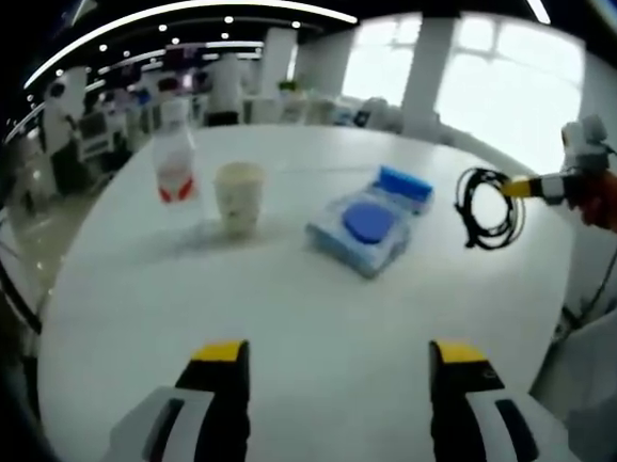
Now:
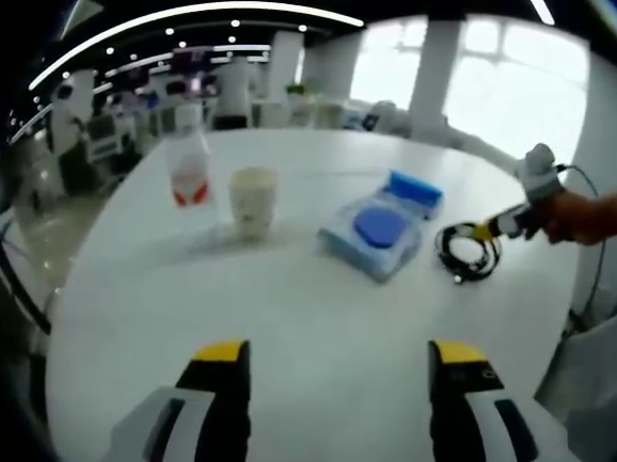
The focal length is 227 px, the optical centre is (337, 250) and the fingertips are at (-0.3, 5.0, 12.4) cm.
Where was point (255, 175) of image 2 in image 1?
[241, 171]
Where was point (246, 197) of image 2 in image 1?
[232, 193]
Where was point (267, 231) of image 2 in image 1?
[254, 226]
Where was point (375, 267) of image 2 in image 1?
[363, 263]
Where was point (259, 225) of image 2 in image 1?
[246, 221]
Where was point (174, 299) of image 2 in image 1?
[162, 296]
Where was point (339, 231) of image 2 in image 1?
[328, 226]
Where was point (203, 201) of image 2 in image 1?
[188, 197]
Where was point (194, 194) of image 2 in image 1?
[180, 190]
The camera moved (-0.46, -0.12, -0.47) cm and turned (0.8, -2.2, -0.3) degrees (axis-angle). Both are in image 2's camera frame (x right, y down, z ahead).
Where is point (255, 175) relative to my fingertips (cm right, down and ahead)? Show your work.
In image 1: (241, 171)
Lens distortion: too large to triangulate
Depth by eye ≈ 27.0 cm
Right of the camera ≈ -10.6 cm
Down from the camera ≈ -9.7 cm
Offset = (right, down, depth) − fingertips = (-10.6, -9.7, 27.0) − (-0.3, 5.0, 12.4) = (-10.3, -14.7, 14.6) cm
Between the fingers? no
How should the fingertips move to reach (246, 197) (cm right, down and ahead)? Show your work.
In image 1: (232, 193)
Lens distortion: too large to triangulate
Depth by eye ≈ 24.3 cm
Right of the camera ≈ -10.6 cm
Down from the camera ≈ -6.0 cm
Offset = (right, down, depth) − fingertips = (-10.6, -6.0, 24.3) − (-0.3, 5.0, 12.4) = (-10.3, -11.0, 11.9) cm
Between the fingers? no
